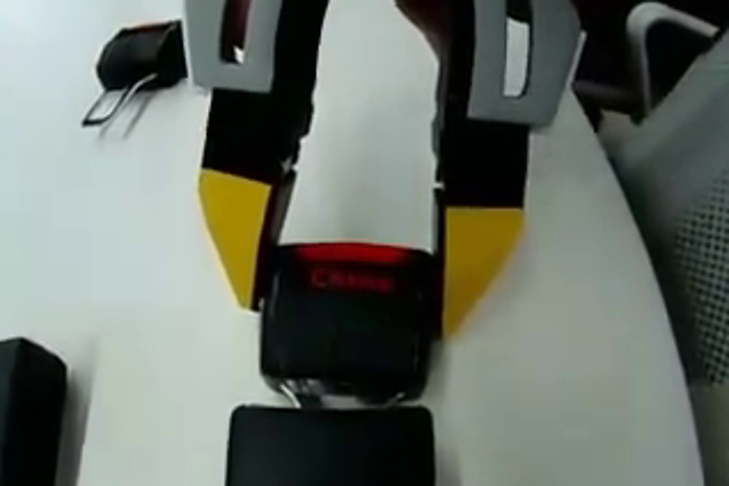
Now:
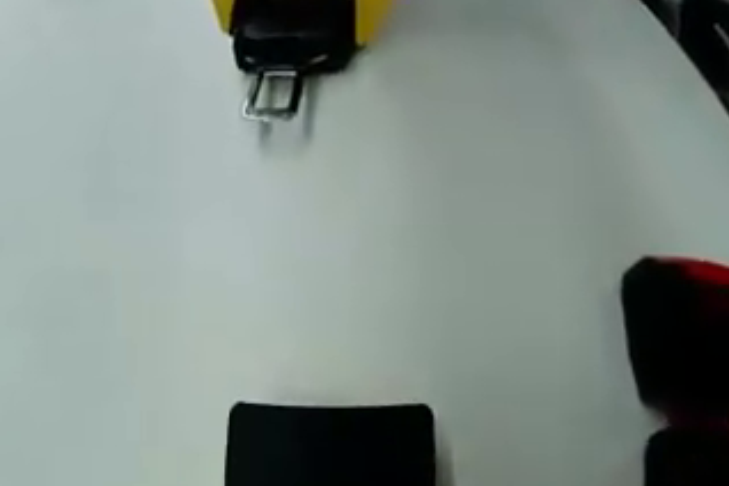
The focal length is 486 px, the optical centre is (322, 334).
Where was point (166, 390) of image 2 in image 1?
out of view
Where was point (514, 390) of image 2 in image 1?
[201, 349]
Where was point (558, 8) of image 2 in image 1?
hidden
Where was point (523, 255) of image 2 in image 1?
hidden
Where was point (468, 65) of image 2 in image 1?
hidden
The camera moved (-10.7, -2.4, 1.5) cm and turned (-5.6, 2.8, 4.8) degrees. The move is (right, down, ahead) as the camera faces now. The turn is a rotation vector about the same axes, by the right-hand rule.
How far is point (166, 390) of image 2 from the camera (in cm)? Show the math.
Match in image 1: out of view, so can't triangulate
Depth by eye ≈ 15.0 cm
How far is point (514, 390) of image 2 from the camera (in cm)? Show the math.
Match in image 1: (201, 349)
Lens distortion: too large to triangulate
Depth by eye ≈ 14.1 cm
